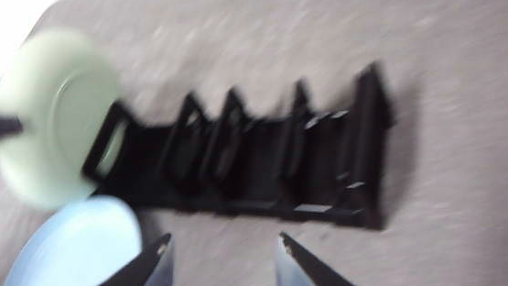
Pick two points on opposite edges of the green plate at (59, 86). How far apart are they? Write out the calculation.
Physical span ~ 18.6 cm
Opposite edges: (29, 204), (74, 31)
Span in the image = sqrt((74 - 29)**2 + (204 - 31)**2) = 179 px
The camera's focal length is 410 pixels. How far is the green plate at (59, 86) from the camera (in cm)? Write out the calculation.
Depth = focal length * physical span / span in the image = 410 * 18.6 / 179 = 42.6 cm
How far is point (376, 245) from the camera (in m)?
0.34
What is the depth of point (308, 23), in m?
0.52
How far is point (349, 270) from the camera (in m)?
0.34
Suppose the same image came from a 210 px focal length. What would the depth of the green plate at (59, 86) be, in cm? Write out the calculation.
Depth = focal length * physical span / span in the image = 210 * 18.6 / 179 = 21.8 cm
